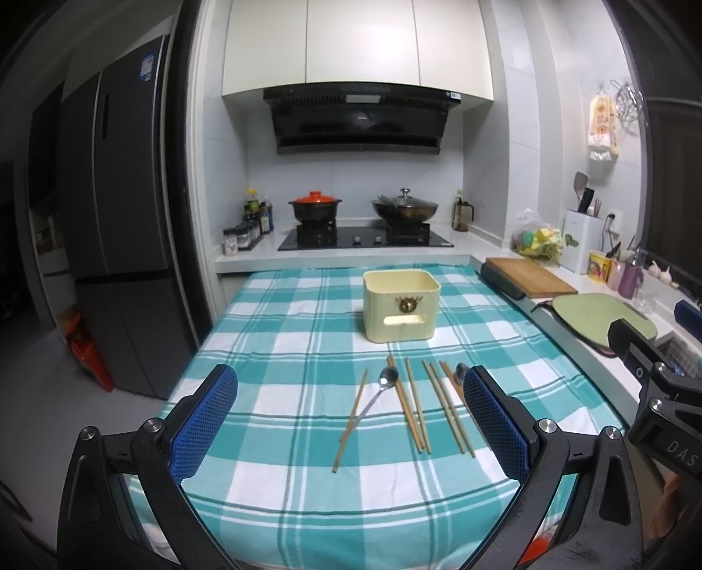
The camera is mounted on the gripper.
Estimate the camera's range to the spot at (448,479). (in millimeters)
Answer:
282 mm
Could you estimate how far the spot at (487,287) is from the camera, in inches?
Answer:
34.0 in
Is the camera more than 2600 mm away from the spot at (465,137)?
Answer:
No
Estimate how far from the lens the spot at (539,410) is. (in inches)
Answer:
14.3 in
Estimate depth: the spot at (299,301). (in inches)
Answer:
30.9 in
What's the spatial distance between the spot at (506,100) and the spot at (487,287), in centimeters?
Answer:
86.7 cm
